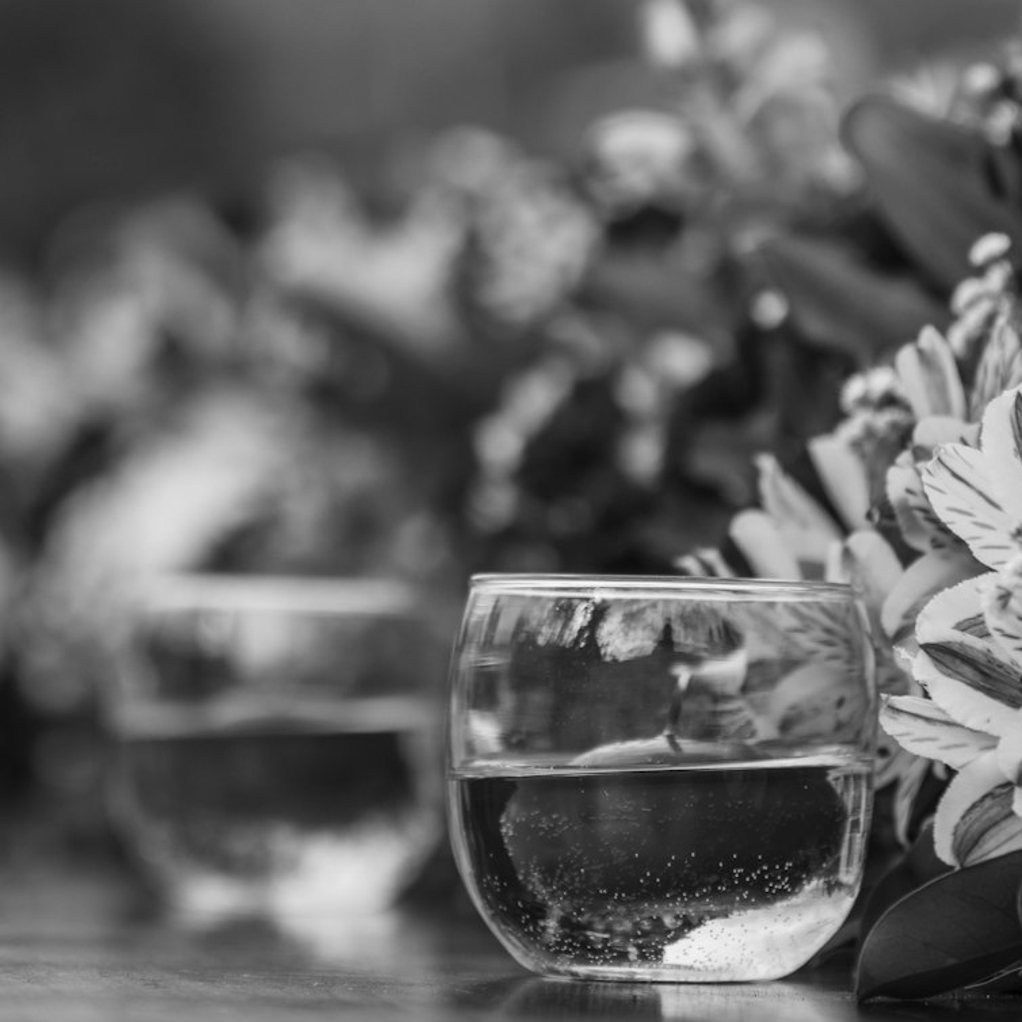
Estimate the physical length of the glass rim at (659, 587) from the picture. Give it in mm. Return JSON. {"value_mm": 73}
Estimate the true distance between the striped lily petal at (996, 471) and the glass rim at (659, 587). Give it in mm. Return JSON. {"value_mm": 73}
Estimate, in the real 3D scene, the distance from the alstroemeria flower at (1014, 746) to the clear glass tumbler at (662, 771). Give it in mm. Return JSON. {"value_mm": 78}
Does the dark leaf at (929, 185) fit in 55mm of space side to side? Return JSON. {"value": true}
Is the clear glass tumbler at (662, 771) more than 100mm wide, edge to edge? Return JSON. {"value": false}
